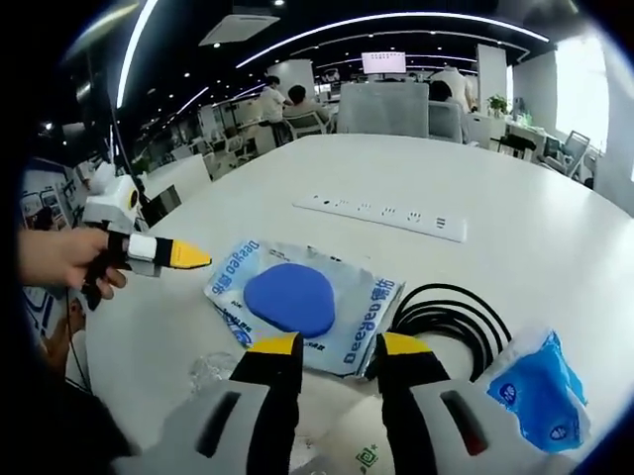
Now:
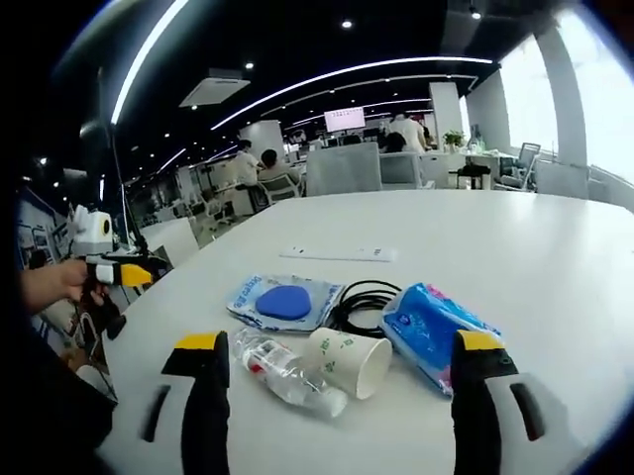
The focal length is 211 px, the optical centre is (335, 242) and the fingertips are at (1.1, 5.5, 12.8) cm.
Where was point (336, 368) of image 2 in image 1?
out of view
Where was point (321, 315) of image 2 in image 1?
[358, 344]
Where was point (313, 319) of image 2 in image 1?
[340, 347]
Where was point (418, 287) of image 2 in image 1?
[554, 344]
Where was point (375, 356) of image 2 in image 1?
out of view
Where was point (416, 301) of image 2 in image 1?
[541, 366]
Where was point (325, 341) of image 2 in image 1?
[368, 450]
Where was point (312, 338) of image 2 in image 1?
[344, 429]
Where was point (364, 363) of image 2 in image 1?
out of view
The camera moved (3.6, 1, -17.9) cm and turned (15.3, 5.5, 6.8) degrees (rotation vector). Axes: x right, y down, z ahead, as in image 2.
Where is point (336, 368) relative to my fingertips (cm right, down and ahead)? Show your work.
Match in image 1: out of view, so can't triangulate
Estimated depth ≈ 19.0 cm
Right of the camera ≈ 0.0 cm
Down from the camera ≈ 13.1 cm
Offset = (right, down, depth) - fingertips = (0.0, 13.1, 19.0) - (1.1, 5.5, 12.8) = (-1.1, 7.6, 6.2) cm
Is that point where the fingertips would close? no
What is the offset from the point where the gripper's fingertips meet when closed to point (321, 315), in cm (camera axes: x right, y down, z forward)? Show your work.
Match in image 1: (358, 344)
Lens distortion: small
Corrected for the turn = (358, 344) rotated by (-15.3, -5.5, -6.8) degrees = (358, 421)
Disparity in y = 421 - 315 = 106 px
Pixels from centre = 421 - 242 = 179 px
Depth = (focal length · move down - pixels from centre · move ahead) / disparity = (211 · 1 - 179 · (-17.9)) / 106 = (211 - (-3204.1)) / 106 = 3415.1 / 106 = 32.2 cm
Right of the camera ≈ -2.3 cm
Down from the camera ≈ 11.7 cm
Offset = (right, down, depth) - fingertips = (-2.3, 11.7, 32.2) - (1.1, 5.5, 12.8) = (-3.4, 6.2, 19.4) cm
Is that point where the fingertips would close? no
